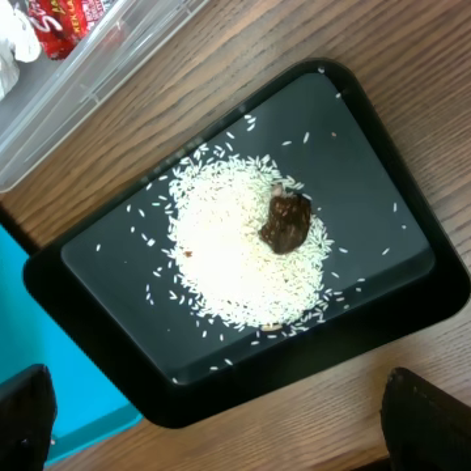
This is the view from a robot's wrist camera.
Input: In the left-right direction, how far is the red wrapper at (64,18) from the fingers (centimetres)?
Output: left by 9.2 cm
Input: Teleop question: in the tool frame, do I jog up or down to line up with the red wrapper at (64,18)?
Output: up
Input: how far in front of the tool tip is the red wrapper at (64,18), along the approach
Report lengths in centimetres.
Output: 21.0 cm
